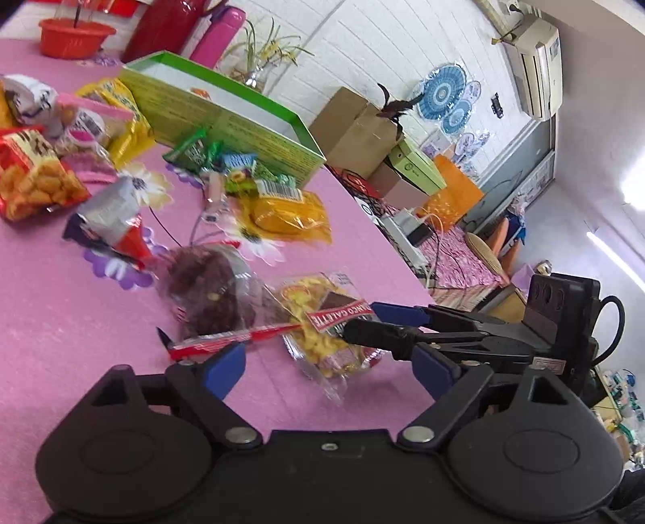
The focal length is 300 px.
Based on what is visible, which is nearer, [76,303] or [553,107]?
[76,303]

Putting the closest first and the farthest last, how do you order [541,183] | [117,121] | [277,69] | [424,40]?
[117,121], [277,69], [424,40], [541,183]

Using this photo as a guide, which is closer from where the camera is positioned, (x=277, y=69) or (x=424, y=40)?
(x=277, y=69)

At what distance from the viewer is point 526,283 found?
2.357m

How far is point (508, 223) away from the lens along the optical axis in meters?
2.570

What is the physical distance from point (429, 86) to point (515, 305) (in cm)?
200.5

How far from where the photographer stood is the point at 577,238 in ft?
8.956

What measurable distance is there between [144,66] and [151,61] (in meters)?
0.032

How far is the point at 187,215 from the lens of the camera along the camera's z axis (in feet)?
0.775

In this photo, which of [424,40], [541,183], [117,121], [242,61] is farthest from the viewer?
[541,183]

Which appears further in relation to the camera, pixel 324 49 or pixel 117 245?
pixel 324 49

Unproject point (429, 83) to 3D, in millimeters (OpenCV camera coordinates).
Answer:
(409, -795, 1002)

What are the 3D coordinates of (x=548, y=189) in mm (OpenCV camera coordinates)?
(2774, -1107, 2953)

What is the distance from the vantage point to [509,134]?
1.651 meters

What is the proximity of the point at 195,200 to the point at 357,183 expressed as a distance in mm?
799

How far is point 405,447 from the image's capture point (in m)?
0.055

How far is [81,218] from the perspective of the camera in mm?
129

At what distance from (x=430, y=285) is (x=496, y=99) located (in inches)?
50.63

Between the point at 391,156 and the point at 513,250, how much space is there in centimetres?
264.8

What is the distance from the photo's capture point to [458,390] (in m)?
0.077

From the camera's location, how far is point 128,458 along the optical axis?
0.141ft

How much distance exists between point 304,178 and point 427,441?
14.16 inches

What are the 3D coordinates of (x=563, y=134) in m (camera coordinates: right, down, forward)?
(2.079, -1.270, 1.841)
